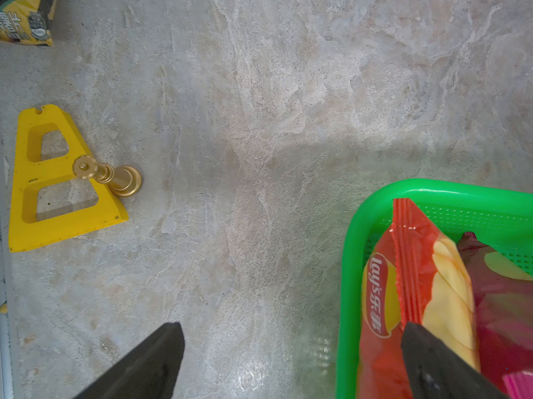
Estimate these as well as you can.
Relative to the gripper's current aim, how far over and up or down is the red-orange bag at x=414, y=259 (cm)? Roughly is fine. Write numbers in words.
right by six centimetres, up by one centimetre
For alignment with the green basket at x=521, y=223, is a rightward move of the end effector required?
yes
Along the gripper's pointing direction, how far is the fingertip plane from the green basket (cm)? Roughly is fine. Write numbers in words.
thirteen centimetres
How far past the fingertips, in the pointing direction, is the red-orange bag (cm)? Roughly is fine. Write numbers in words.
three centimetres
